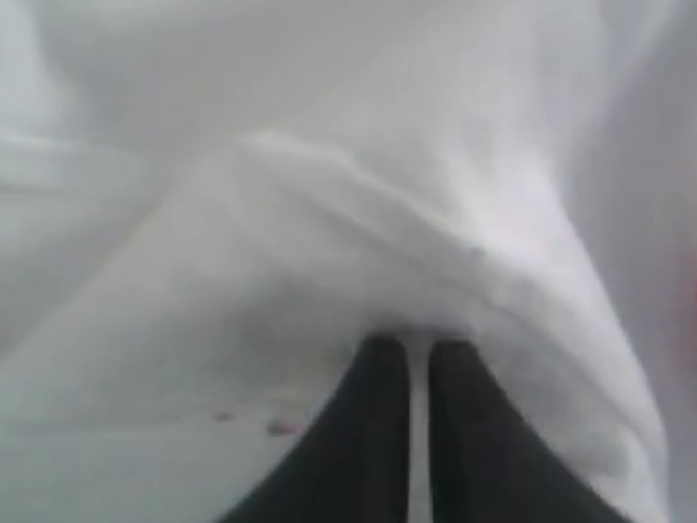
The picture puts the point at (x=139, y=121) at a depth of 140 mm.
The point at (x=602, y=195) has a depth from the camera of 141 mm.
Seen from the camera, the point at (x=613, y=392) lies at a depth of 136 mm.
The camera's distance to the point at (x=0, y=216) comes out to 138 mm.
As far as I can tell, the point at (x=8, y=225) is 138 mm from the camera.
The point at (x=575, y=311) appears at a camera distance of 131 mm.
